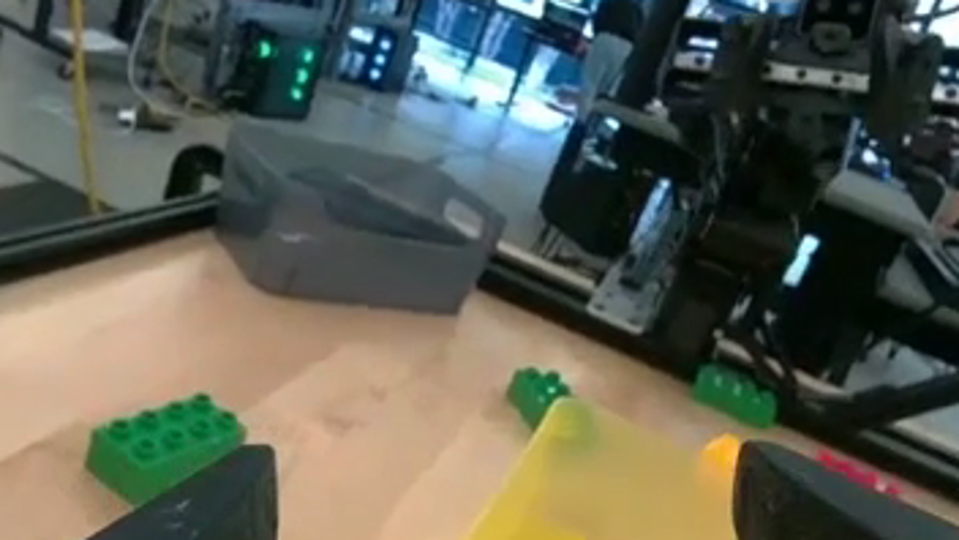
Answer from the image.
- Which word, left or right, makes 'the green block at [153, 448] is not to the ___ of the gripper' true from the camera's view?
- right
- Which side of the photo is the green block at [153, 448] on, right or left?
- left
